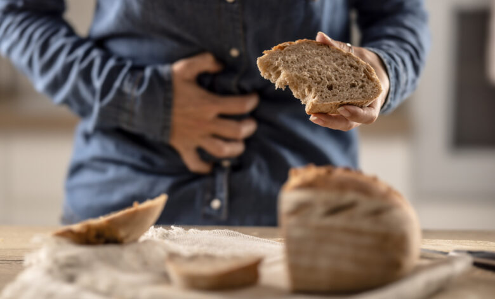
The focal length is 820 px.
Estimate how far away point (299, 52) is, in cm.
96.1
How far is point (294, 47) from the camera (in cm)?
96.2
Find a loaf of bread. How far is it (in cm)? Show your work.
Pixel: (346, 230)
Edge pixels: (278, 203), (417, 258)
Size in pixels = sqrt((417 - 278)^2 + (258 - 203)^2) = 149 px
Actual size ≈ 14.5 cm
Depth = focal length * actual size / size in pixels = 820 * 14.5 / 149 = 79.8 cm
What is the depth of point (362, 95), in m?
0.98
